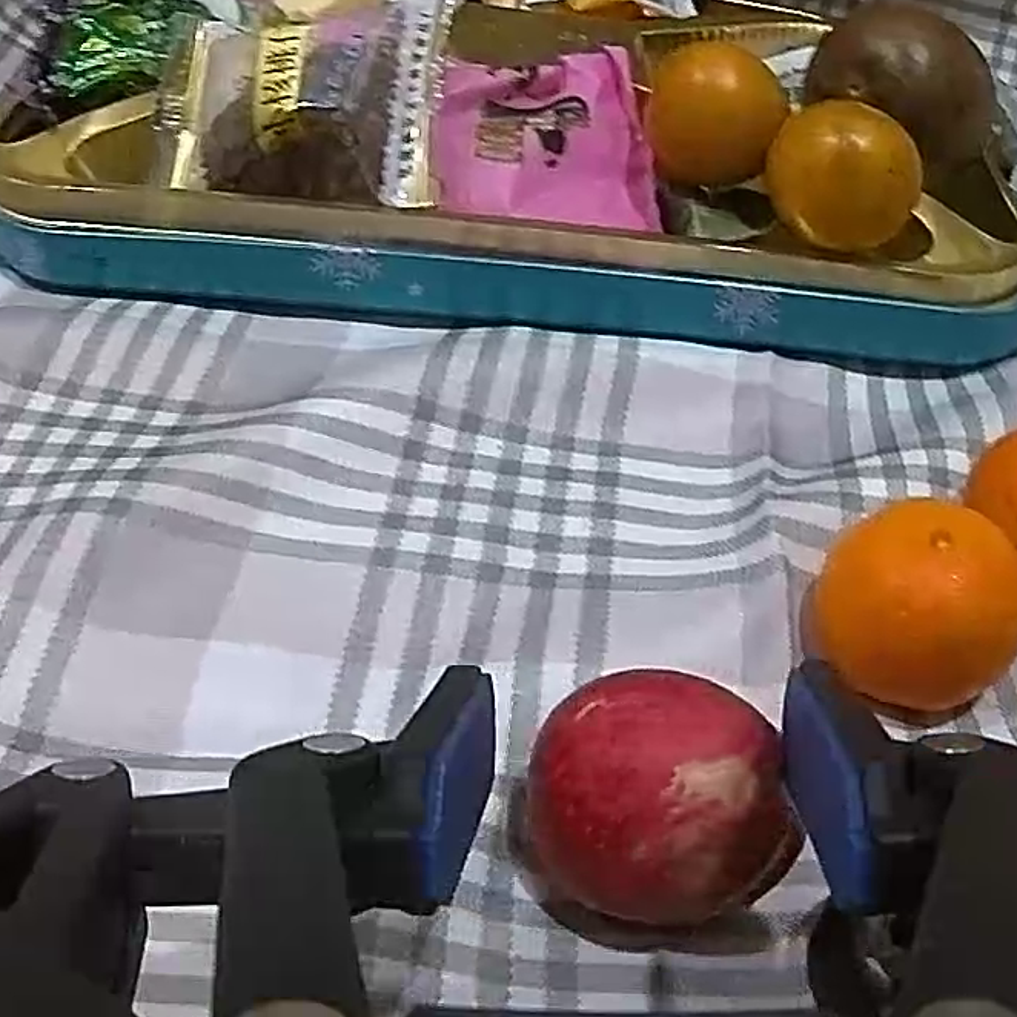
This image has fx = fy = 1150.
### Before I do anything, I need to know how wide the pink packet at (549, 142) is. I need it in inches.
2.2 in wide.

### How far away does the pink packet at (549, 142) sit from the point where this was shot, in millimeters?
It's roughly 295 mm from the lens.

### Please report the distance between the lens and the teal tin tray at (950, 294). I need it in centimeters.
I'd estimate 28.7 cm.

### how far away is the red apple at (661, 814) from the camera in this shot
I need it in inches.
It's about 5.8 in away.

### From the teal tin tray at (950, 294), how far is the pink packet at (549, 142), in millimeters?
Close to 112 mm.

